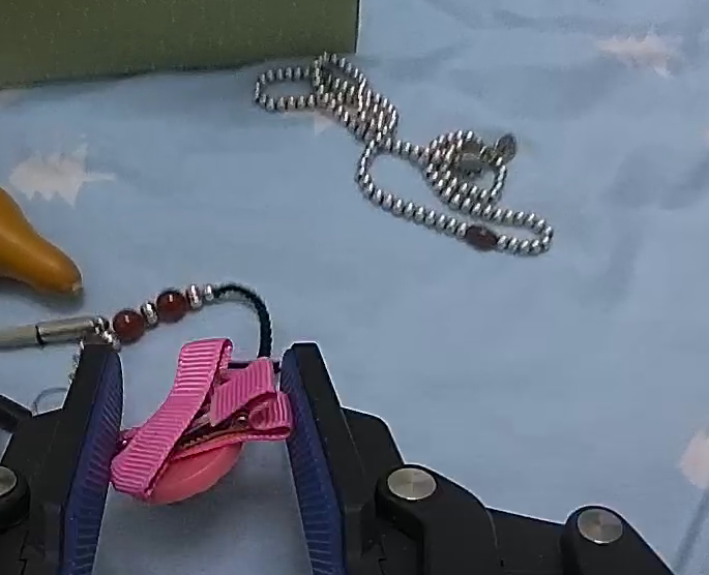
In the depth comparison of the surface at (x=209, y=291) and the surface at (x=643, y=504), the closer one is the surface at (x=643, y=504).
Relative to the camera, the surface at (x=111, y=280) sits at a depth of 16.7 centimetres.
The depth at the surface at (x=443, y=162) is 19.7 centimetres.
